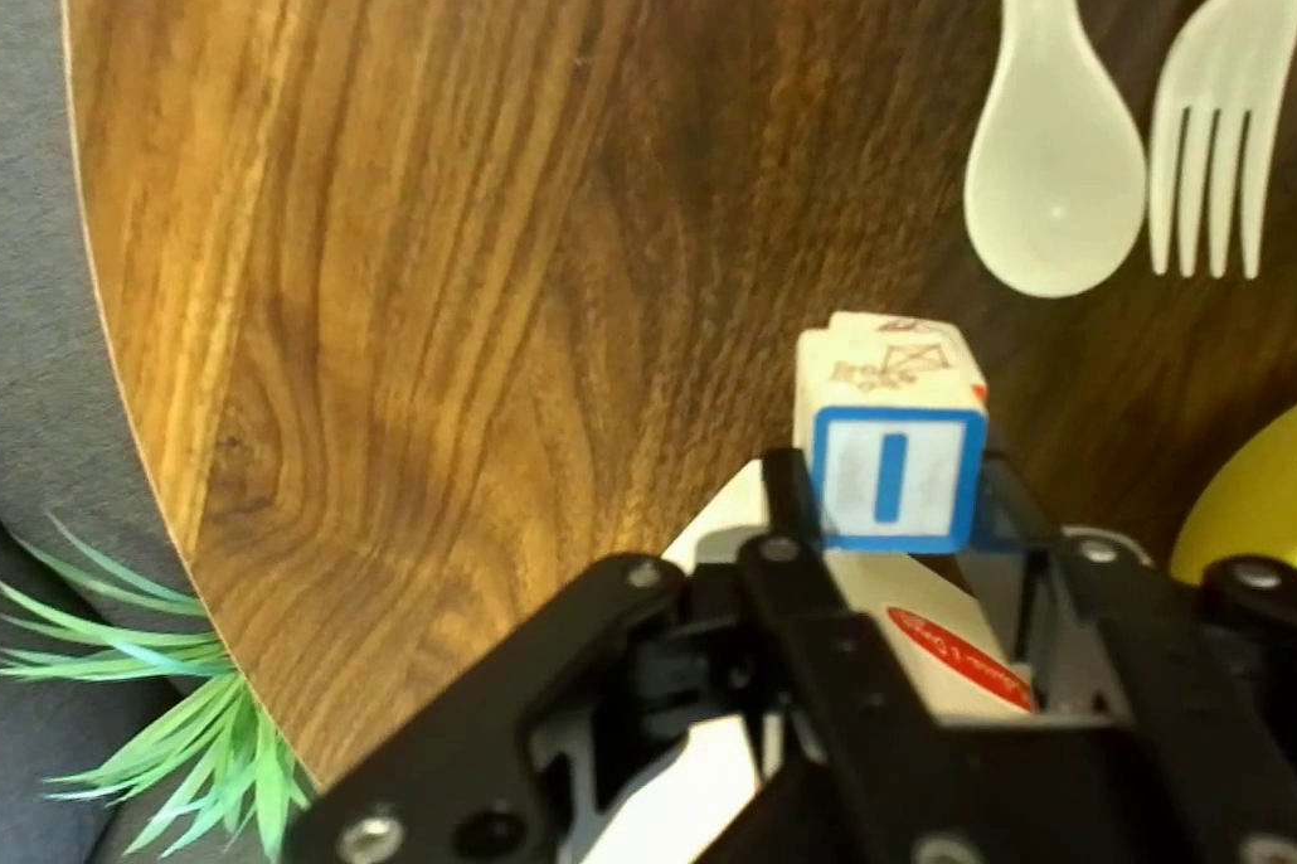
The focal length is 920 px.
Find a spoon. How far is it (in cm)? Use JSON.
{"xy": [1057, 150], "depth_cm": 18.9}
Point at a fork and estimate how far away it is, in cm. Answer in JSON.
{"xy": [1219, 93], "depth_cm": 18.7}
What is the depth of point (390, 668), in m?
0.278
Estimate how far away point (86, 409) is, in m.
0.963
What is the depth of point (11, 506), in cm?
104.1
